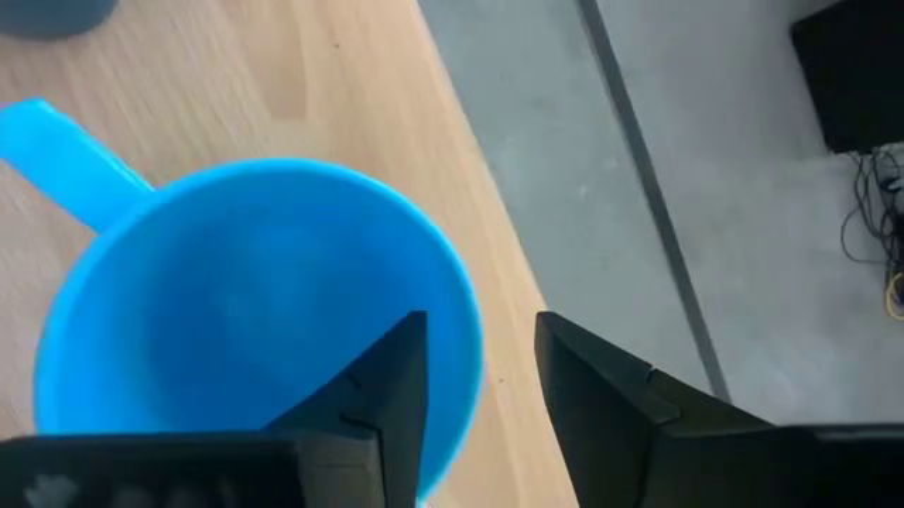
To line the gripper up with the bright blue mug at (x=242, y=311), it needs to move 7.8 cm left.
